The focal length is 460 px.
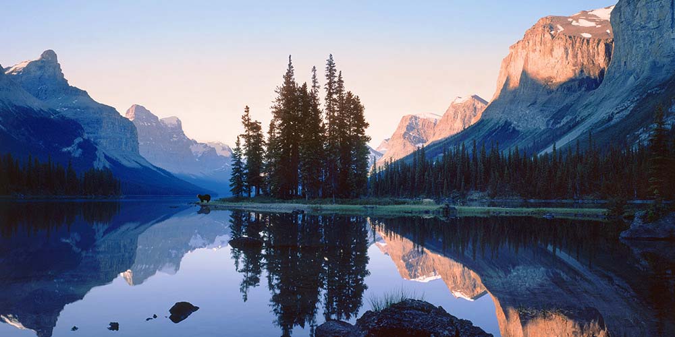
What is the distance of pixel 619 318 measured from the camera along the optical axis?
15.2 meters

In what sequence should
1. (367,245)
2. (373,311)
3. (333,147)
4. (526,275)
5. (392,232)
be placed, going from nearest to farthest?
(373,311)
(526,275)
(367,245)
(392,232)
(333,147)

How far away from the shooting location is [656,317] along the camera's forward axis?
15117mm

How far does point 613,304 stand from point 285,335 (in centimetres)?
1256

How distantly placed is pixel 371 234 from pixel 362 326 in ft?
95.3

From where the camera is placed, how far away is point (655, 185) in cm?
5378

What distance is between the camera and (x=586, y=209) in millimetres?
75250

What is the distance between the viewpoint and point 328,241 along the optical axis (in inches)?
1300

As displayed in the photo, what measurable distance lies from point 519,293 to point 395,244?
15.4 metres

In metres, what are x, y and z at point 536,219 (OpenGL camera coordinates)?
(27.76, -7.12, -64.12)

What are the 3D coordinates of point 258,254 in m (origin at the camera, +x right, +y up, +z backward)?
(-4.72, -5.12, -27.33)

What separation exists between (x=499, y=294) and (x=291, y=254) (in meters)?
12.4

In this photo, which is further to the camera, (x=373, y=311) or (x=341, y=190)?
(x=341, y=190)

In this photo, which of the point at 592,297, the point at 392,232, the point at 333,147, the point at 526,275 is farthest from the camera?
the point at 333,147

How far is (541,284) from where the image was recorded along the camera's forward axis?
20.5 m

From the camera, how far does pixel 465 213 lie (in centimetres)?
7325

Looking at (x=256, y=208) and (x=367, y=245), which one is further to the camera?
(x=256, y=208)

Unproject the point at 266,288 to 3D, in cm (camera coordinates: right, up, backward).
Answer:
(-280, -478, -1820)

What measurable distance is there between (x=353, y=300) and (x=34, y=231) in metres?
33.9

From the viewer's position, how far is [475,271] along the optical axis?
2331 centimetres

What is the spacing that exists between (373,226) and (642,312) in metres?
33.3

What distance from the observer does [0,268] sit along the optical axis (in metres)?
21.4

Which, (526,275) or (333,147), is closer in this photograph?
(526,275)
